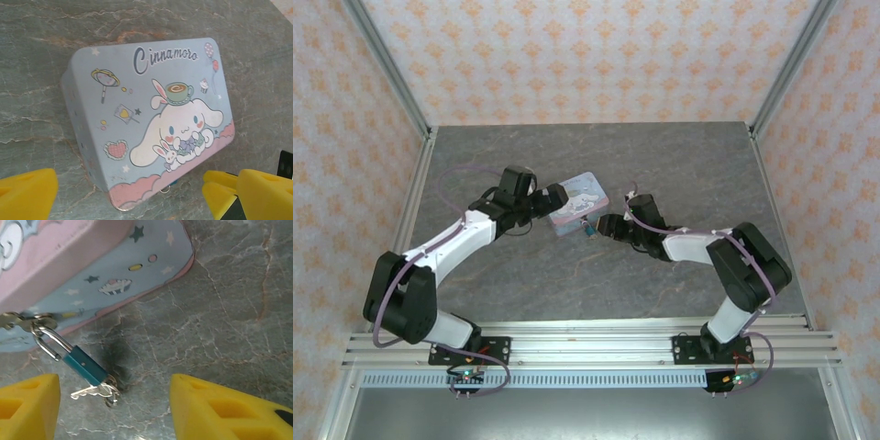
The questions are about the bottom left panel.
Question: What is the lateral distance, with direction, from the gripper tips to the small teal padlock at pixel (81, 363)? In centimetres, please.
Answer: left 1.8

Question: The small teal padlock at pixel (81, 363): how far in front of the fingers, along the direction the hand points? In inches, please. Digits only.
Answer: 1.1

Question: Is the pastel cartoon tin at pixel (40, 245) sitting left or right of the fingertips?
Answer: left

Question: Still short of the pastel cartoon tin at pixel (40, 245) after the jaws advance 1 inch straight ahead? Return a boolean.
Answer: false

